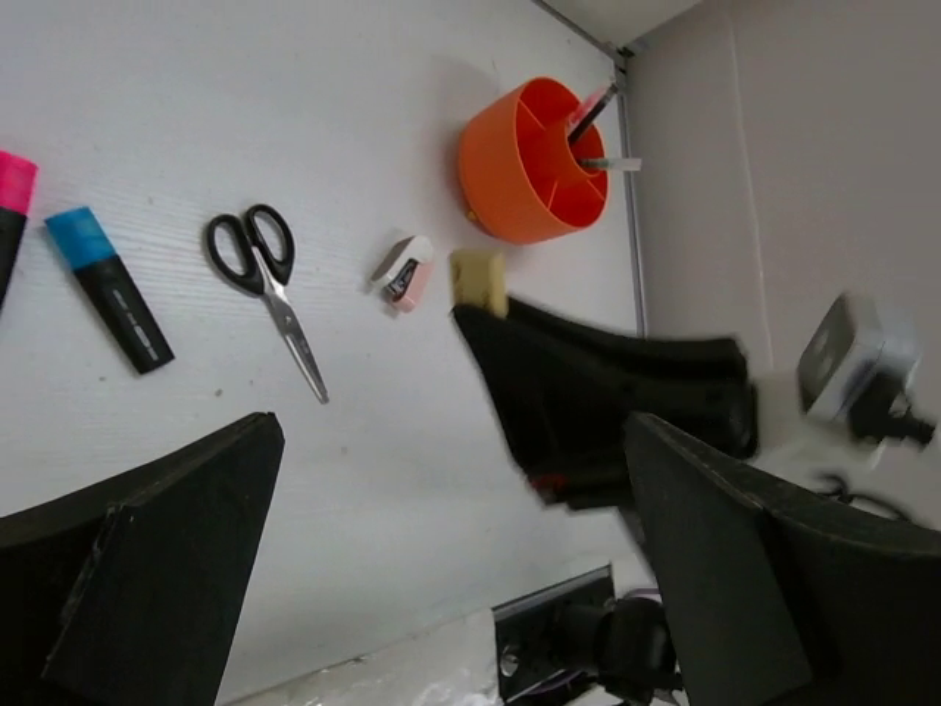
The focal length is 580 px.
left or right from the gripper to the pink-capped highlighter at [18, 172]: left
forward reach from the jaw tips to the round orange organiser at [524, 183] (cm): 36
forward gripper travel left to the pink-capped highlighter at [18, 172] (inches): 8
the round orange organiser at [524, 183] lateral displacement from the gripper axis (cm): right by 5
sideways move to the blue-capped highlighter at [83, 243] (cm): left by 22
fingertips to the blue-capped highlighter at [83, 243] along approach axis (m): 0.18
